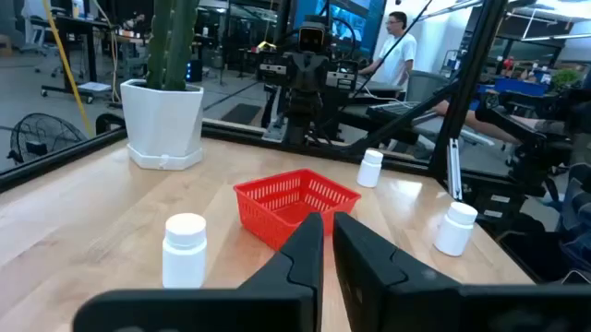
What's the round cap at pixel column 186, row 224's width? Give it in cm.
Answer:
3
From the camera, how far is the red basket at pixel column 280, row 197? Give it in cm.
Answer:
47
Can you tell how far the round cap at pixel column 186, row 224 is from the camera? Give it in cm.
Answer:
28
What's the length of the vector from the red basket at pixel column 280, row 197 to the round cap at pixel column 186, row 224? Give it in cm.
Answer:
20
